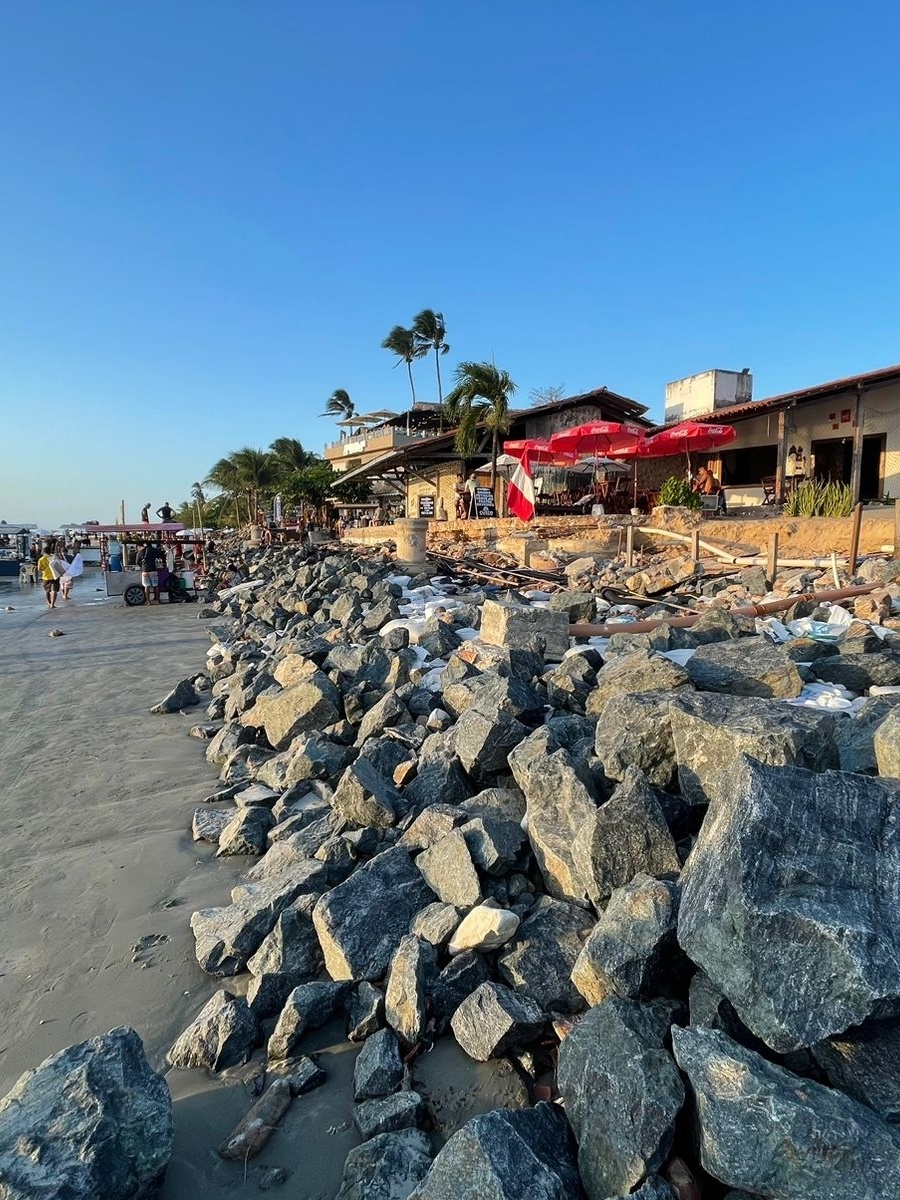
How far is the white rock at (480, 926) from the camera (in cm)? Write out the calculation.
Edges: (455, 931), (516, 931)
Real span: about 26.6 cm
Apparent span = 516 - 455 = 61 px
Focal length: about 650 px
Distance from the camera = focal length * real span / apparent span = 650 * 26.6 / 61 = 283.4 cm
